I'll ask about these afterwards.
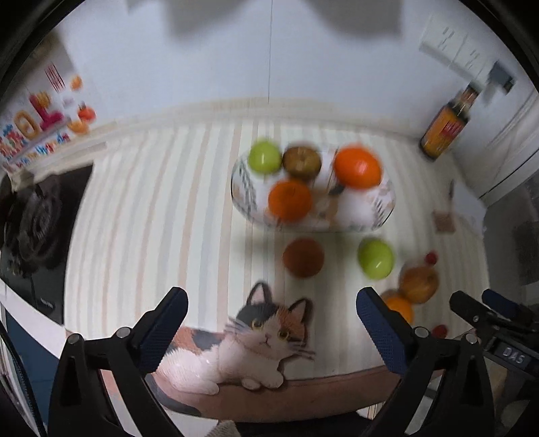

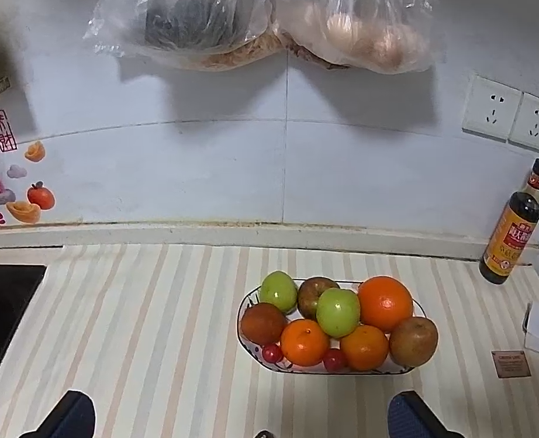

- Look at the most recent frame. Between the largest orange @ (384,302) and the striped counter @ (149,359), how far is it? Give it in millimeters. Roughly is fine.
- Approximately 324 mm.
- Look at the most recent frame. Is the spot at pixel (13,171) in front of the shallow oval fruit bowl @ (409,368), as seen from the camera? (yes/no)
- No.
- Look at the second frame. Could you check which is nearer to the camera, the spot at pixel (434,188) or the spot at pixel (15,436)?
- The spot at pixel (15,436).
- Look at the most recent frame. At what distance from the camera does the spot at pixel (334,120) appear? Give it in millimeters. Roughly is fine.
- Approximately 484 mm.
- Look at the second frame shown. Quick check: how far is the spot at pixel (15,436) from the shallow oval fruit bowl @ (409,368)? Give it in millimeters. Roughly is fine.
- Approximately 538 mm.
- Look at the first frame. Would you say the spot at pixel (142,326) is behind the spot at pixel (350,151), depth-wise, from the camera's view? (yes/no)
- No.
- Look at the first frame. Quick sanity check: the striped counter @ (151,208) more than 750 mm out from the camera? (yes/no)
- No.
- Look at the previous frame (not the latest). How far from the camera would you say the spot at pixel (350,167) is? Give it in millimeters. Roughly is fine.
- Approximately 281 mm.
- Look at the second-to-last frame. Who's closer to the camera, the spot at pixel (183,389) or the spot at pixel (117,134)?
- The spot at pixel (183,389).
